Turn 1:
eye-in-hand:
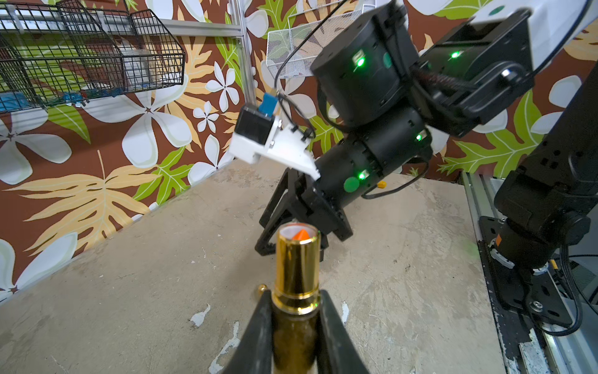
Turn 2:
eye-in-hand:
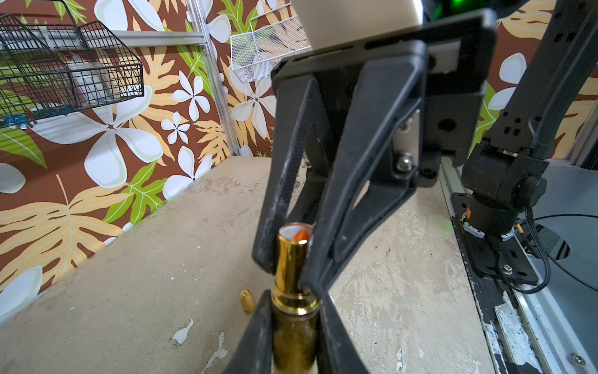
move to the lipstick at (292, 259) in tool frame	2 mm to the left, then 35 mm up, then 10 mm back.
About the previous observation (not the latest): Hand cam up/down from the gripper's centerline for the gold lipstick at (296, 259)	Up.
